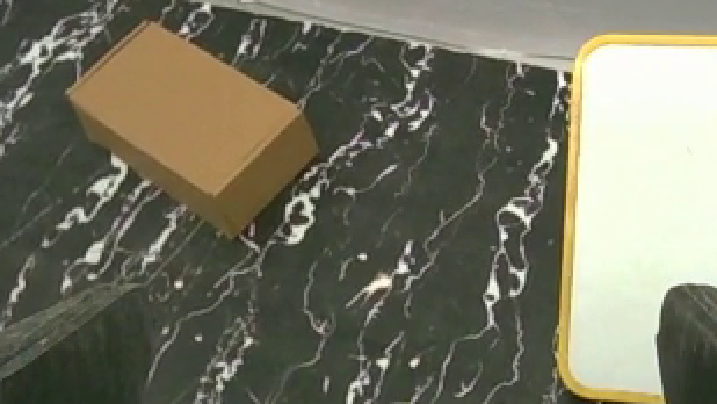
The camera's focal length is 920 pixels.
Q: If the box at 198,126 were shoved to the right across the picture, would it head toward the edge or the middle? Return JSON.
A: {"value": "the middle"}
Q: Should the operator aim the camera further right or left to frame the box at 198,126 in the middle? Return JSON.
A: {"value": "left"}
